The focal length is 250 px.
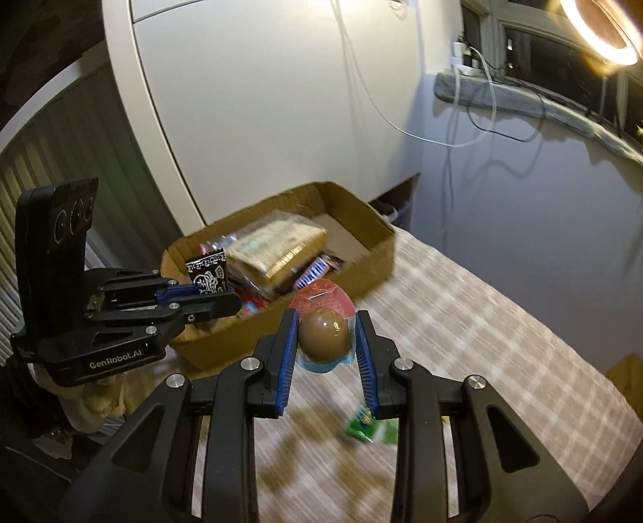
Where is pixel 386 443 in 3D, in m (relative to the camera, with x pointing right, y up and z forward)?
(0.054, -0.161, 0.161)

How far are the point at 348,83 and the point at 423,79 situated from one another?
0.904 feet

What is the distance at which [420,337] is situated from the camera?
228 millimetres

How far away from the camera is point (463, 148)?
1.798 feet

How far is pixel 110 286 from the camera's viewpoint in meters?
0.136

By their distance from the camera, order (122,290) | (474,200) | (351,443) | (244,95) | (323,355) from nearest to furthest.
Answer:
(323,355), (122,290), (351,443), (244,95), (474,200)

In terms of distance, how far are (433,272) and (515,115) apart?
0.468m

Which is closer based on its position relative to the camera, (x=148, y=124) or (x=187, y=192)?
(x=148, y=124)

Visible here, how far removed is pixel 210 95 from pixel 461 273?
42.0cm

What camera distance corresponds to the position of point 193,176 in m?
0.330

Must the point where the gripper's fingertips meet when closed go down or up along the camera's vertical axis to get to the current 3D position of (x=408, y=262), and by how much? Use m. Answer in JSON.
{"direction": "up", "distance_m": 0.026}

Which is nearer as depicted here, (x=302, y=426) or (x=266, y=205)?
(x=302, y=426)

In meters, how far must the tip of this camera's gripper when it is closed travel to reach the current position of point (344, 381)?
0.117

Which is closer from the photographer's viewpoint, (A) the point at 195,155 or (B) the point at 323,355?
(B) the point at 323,355

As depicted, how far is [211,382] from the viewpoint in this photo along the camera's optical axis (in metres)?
0.072

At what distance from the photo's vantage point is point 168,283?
16.0cm

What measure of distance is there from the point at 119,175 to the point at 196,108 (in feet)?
0.727

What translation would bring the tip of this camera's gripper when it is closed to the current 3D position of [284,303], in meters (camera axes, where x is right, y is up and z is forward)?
(-0.034, -0.006, 0.084)

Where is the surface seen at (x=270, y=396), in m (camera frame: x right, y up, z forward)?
(-0.016, -0.044, 0.067)

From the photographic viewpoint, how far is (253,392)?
0.068 metres

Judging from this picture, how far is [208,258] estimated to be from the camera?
0.155 m

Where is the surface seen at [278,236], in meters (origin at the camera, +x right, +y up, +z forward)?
(-0.050, 0.021, 0.280)

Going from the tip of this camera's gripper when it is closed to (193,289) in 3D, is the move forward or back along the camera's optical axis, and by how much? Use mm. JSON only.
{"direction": "forward", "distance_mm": 31}

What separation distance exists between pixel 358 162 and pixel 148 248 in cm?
51.1

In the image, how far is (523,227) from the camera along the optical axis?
49.8 cm

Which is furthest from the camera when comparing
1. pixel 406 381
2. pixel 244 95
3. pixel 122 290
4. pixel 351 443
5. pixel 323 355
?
pixel 244 95

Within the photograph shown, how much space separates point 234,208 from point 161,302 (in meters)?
0.286
